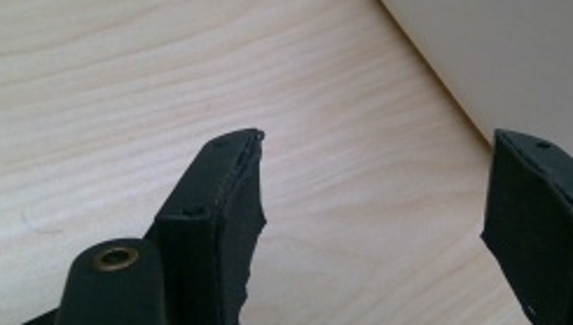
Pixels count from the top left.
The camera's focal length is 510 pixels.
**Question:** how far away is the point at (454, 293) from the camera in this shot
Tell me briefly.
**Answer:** The depth at the point at (454, 293) is 174 mm.

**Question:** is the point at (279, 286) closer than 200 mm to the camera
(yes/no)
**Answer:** Yes.

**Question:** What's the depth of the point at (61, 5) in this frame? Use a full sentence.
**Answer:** The point at (61, 5) lies at roughly 220 mm from the camera.

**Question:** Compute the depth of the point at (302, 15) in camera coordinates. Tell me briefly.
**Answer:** The depth at the point at (302, 15) is 234 mm.

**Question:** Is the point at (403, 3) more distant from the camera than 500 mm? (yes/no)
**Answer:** No.

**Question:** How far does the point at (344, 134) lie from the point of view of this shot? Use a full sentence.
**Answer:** Measured from the camera, the point at (344, 134) is 203 mm away.

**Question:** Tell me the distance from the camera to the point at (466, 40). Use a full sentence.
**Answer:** As far as I can tell, the point at (466, 40) is 185 mm from the camera.

